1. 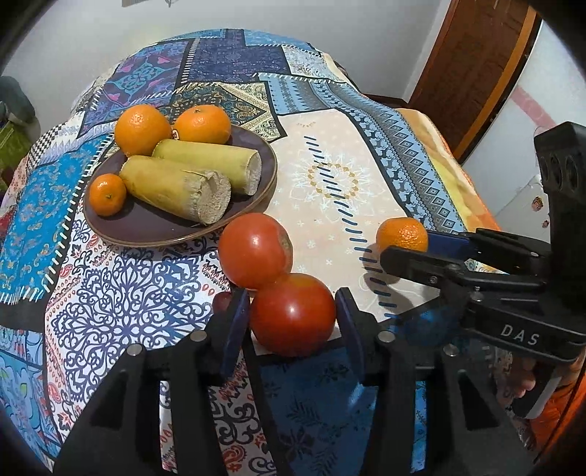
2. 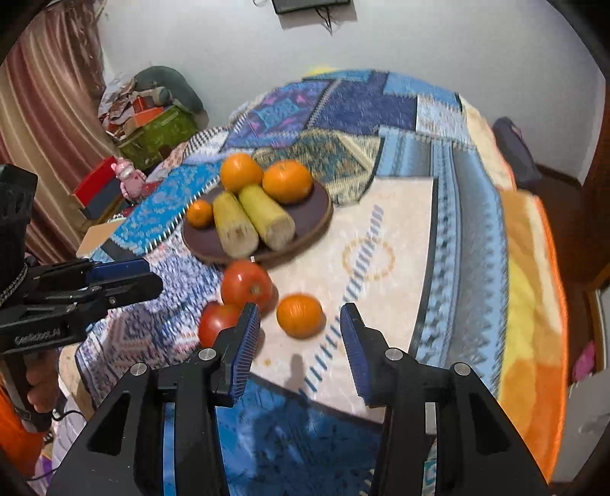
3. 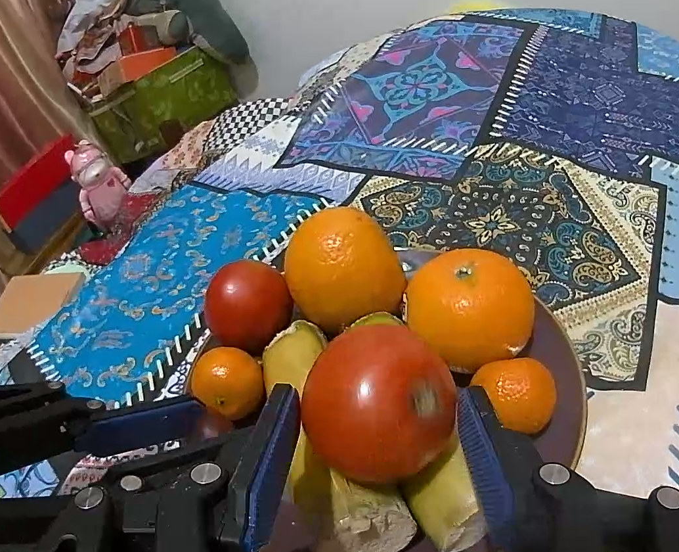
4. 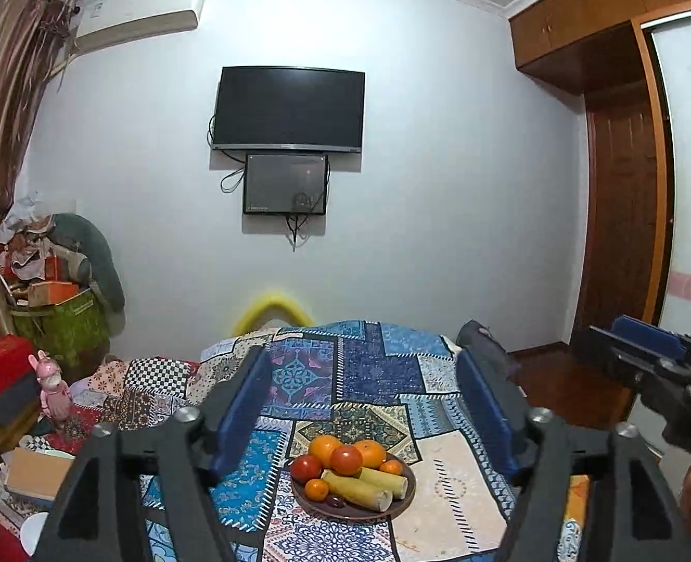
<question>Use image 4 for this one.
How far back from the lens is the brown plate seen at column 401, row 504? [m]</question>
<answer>Estimated at 0.377 m.</answer>
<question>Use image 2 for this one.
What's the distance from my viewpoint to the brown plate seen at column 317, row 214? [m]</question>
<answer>Looks like 0.272 m.</answer>
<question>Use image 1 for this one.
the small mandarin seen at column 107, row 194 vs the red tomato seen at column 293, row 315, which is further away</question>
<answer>the small mandarin</answer>
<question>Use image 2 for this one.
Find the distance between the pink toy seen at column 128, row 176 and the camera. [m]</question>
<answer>Approximately 0.802 m.</answer>
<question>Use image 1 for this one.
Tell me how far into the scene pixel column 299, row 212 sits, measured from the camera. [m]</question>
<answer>Depth: 0.193 m.</answer>
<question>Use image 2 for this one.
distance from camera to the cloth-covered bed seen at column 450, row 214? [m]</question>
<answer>I'd estimate 0.214 m.</answer>
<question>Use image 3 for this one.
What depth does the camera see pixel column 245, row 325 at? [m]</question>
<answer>Maybe 0.194 m.</answer>
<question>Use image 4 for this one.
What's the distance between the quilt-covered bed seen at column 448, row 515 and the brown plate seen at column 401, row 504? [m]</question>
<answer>About 0.076 m apart.</answer>
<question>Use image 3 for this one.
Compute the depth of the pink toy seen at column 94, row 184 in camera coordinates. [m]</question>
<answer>Close to 0.809 m.</answer>
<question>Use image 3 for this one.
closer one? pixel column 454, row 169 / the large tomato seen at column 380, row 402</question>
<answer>The large tomato seen at column 380, row 402 sits closer.</answer>
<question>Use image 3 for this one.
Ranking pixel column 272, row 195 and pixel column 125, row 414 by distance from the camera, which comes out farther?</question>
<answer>The farther one is pixel column 272, row 195.</answer>
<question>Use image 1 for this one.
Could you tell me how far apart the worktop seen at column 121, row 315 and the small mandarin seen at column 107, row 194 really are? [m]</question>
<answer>Looks like 0.093 m.</answer>
